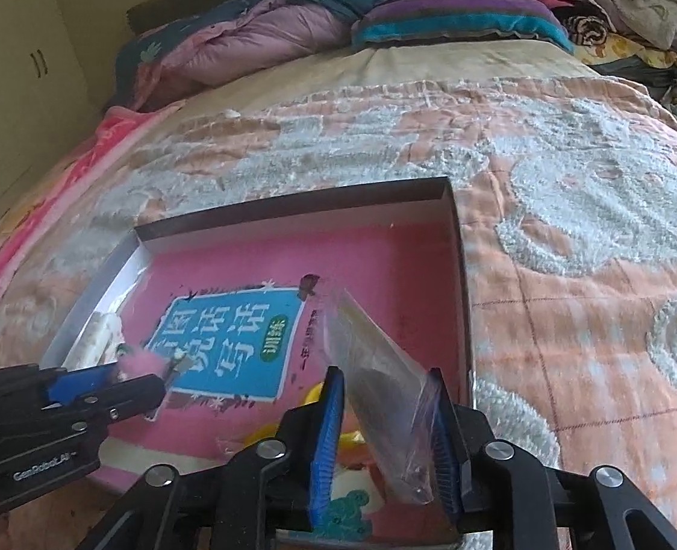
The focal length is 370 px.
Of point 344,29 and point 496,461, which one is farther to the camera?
point 344,29

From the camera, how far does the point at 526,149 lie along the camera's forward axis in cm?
32.7

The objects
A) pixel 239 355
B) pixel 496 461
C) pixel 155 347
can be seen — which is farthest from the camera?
pixel 155 347

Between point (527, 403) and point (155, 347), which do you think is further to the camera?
point (155, 347)

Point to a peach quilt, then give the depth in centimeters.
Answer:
[627,267], 18.7 centimeters

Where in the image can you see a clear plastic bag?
[380,375]

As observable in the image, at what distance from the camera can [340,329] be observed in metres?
0.144

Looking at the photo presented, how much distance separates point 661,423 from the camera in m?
0.115

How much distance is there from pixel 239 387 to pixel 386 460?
0.111 m

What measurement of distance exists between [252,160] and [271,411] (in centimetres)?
34.9

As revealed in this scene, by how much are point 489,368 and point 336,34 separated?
1.190 metres

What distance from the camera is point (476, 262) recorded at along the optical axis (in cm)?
22.6

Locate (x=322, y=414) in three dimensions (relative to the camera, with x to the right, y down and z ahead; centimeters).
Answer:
(-0.5, 3.5, 9.0)

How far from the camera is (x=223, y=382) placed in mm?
208

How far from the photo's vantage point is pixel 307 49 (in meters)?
1.057

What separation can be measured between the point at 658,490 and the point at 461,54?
0.873m

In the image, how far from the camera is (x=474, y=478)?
66 millimetres

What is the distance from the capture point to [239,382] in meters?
0.205

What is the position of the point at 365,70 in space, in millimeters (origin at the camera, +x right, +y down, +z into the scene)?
(47, -444, 718)
